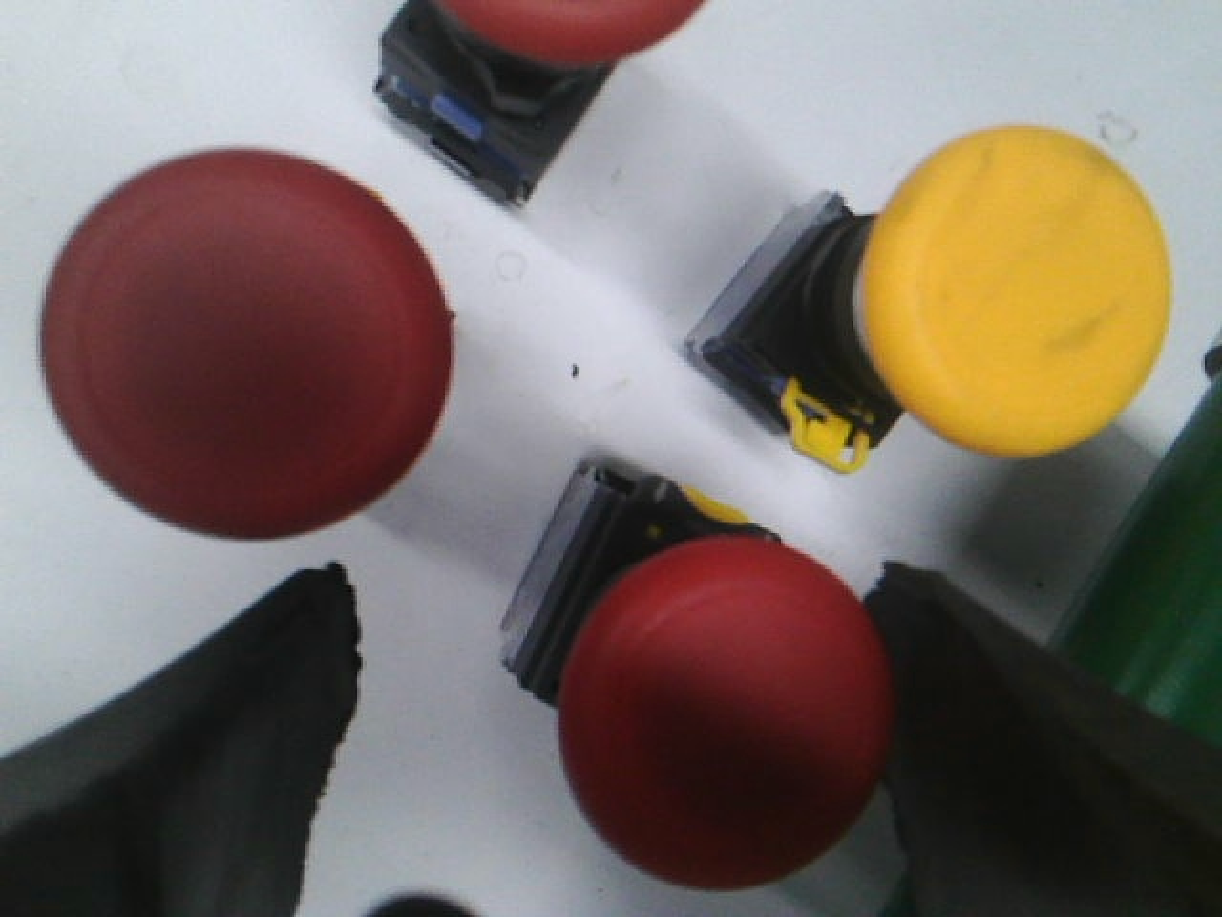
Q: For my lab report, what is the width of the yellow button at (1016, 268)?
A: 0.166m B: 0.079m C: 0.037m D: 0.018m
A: C
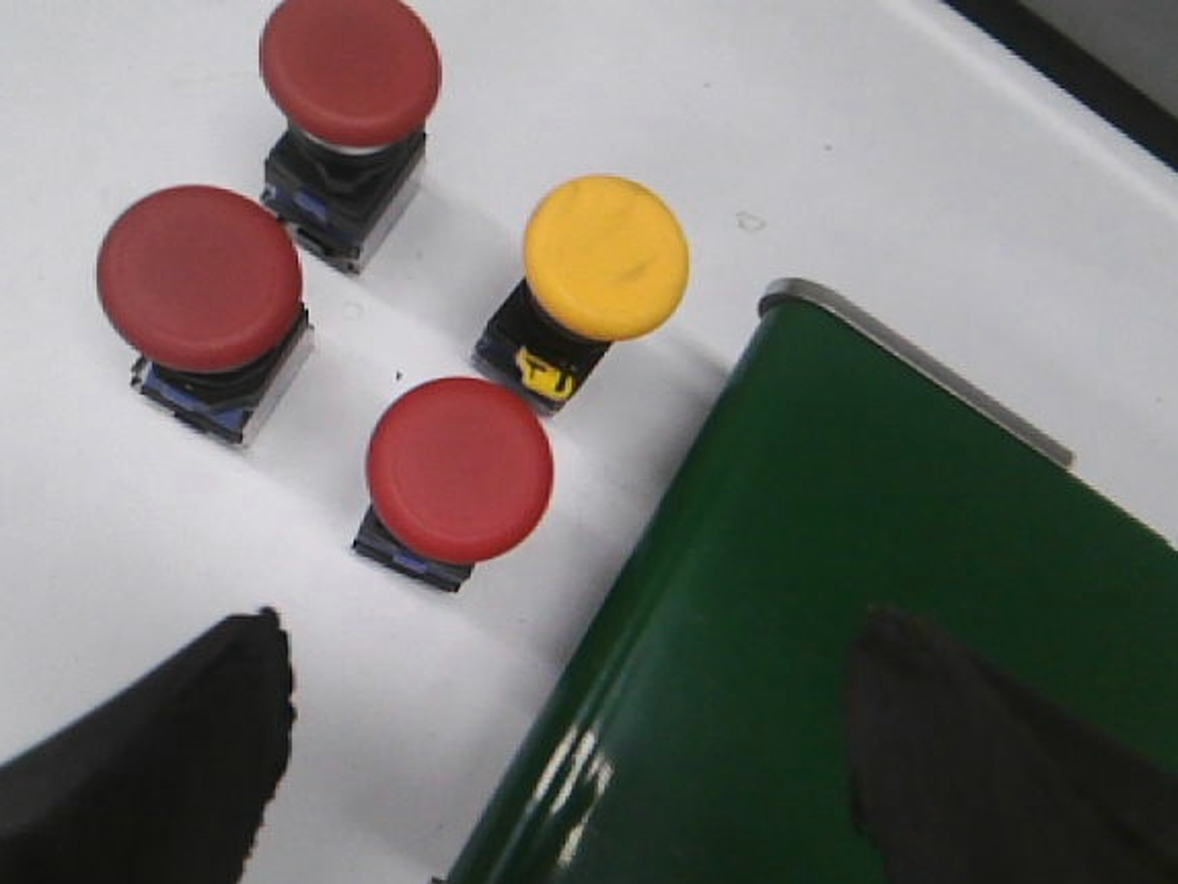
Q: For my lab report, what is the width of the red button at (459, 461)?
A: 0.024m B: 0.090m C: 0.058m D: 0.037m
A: D
